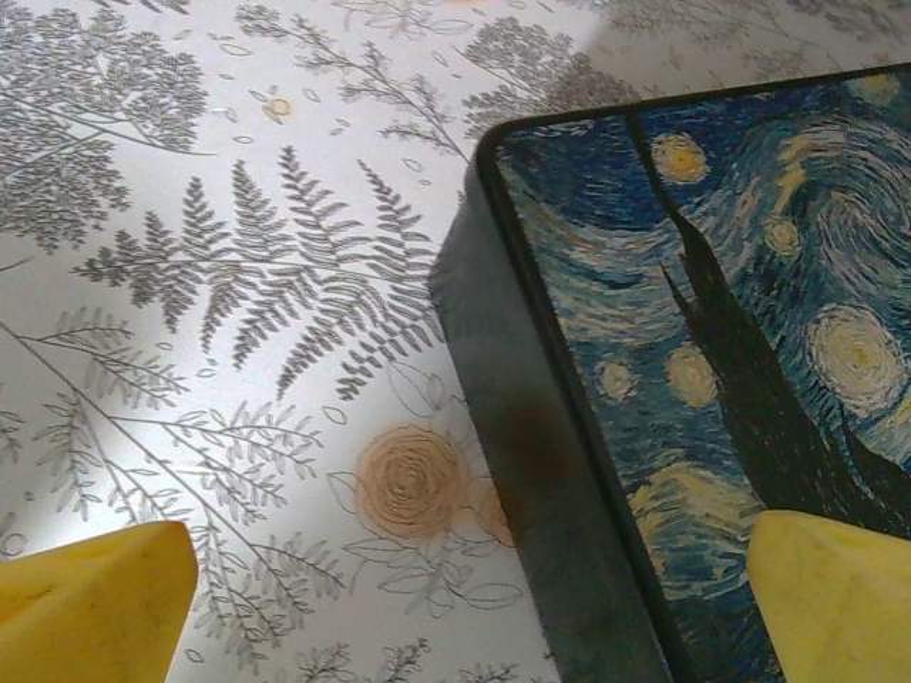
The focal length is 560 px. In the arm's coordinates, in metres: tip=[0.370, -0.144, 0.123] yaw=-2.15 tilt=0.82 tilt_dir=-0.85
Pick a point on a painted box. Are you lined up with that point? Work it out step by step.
Painted box: pixel (672, 278)
Where the gripper would land if it went straight down: (386, 539)
Gap right in the image: about 0.061 m
Gap up in the image: about 0.064 m
Image right, in the arm's axes = (cos(yaw), sin(yaw)) = (cos(-2.15), sin(-2.15)) = (-0.547, -0.837)
Image up, in the arm's axes = (-sin(yaw), cos(yaw)) = (0.837, -0.547)
Move = gap right * image right + gap up * image up = 0.061 * (-0.547, -0.837) + 0.064 * (0.837, -0.547) = (0.020, -0.086) m
Goal = tip + move = (0.370, -0.144) + (0.020, -0.086) = (0.390, -0.230) m
Distance to move = sqrt(0.020^2 + (-0.086)^2) = 0.088 m
Lined up (within 0.02 m)? 0.088 >= 0.02, so no
